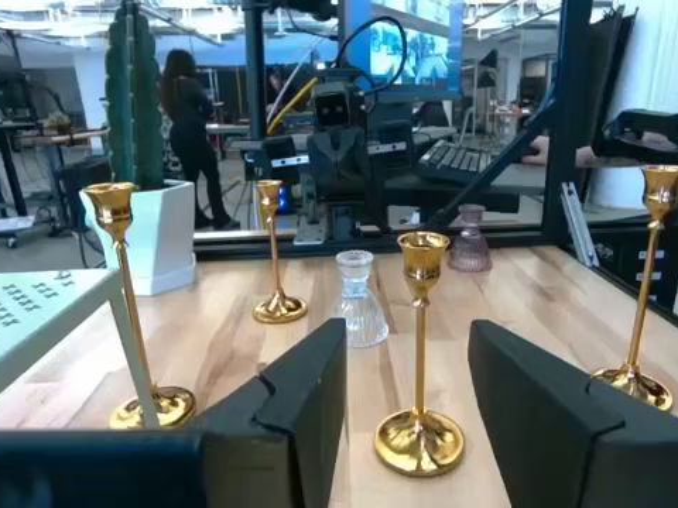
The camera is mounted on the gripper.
Is the point at (397, 439) further back in the scene than the point at (334, 377)? Answer in JSON. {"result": true}
Is the point at (264, 401) further back in the scene than the point at (328, 96)? Answer in JSON. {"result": false}
Is the point at (343, 216) further back in the scene than the point at (51, 282)? Answer in JSON. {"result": true}
How far off is the point at (293, 242) from whoever took this picture, in cm? Answer in JSON. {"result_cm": 72.6}
How far do you reckon the point at (328, 96) is from the point at (397, 439), in cm? Answer in JSON. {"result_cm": 40.5}
What's the 3D distance the point at (264, 401) to the point at (343, 216), in cm? Answer in JSON. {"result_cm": 69.8}
